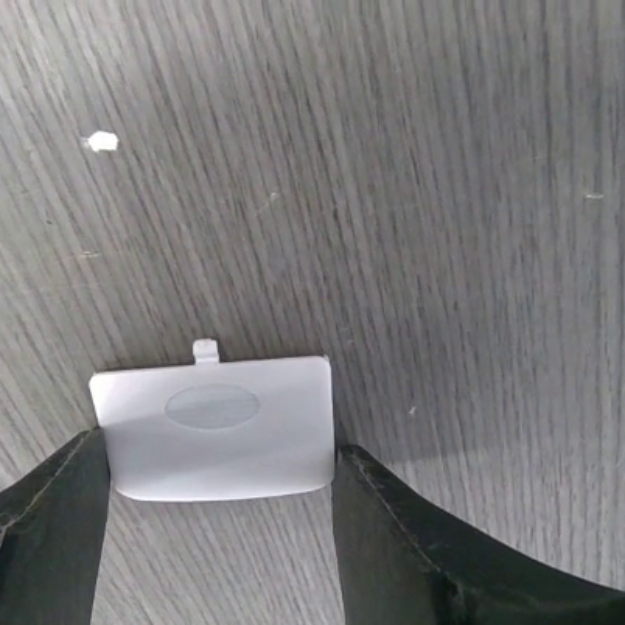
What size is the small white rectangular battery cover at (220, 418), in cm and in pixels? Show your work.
Physical size ≈ 4.8 cm
Edges: (102, 426), (332, 412)
Size in the image = √((332 - 102)² + (426 - 412)²) = 230 px
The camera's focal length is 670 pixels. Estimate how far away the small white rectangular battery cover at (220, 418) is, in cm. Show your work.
Distance = focal length × physical size / size in the image = 670 × 4.8 / 230 = 14.0 cm
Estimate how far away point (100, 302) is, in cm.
13.1
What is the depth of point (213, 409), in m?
0.139
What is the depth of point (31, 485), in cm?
10.9
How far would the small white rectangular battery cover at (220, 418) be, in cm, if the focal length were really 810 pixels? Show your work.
Distance = focal length × physical size / size in the image = 810 × 4.8 / 230 = 16.9 cm
